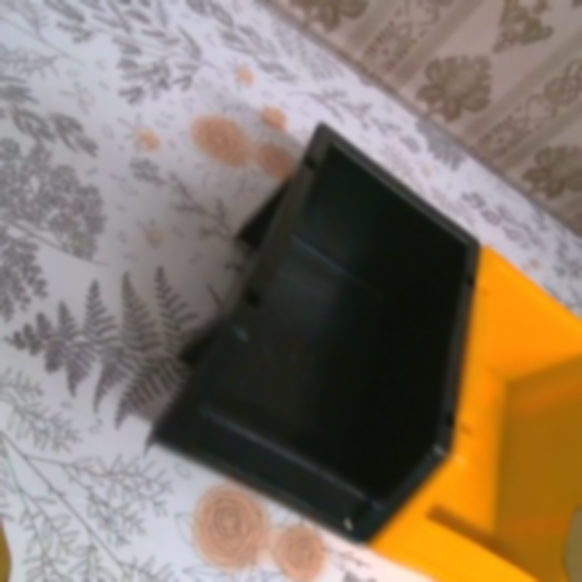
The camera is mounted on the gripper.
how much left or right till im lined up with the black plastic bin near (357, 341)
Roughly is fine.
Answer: right by 2 inches
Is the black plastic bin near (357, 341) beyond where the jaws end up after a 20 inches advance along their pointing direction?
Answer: no
